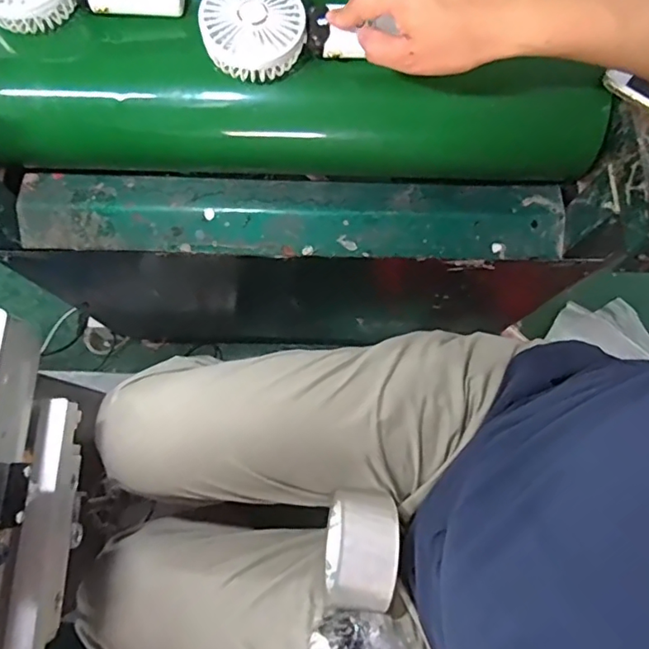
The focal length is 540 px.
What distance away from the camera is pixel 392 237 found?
0.595 metres

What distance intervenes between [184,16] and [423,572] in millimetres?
535

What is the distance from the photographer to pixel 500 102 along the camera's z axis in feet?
1.604

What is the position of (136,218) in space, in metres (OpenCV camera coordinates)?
(-0.207, -0.118, 0.587)

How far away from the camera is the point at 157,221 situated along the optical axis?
1.935ft

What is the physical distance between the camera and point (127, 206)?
58.5 cm

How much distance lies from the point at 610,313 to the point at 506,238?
737 millimetres

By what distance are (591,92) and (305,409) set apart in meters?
0.390

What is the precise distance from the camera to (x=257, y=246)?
1.973ft

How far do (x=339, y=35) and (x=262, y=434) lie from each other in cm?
35.5

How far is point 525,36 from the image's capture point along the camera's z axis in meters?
0.358

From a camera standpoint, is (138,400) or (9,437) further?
(138,400)

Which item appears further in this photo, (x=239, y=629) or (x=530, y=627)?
(x=239, y=629)

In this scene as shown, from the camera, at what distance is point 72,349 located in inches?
45.55

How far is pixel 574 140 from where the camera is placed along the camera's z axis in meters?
0.514

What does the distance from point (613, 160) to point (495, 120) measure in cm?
11.2

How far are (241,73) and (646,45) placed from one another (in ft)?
0.998

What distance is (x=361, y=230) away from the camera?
59.3 cm

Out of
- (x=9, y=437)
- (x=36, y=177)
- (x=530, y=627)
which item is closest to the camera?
(x=530, y=627)

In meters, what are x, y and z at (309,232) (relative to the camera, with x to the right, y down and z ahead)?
(-0.017, -0.103, 0.594)

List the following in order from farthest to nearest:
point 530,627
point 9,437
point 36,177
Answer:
point 36,177
point 9,437
point 530,627

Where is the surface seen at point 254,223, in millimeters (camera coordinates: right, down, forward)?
(-77, -113, 591)

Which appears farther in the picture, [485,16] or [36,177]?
[36,177]
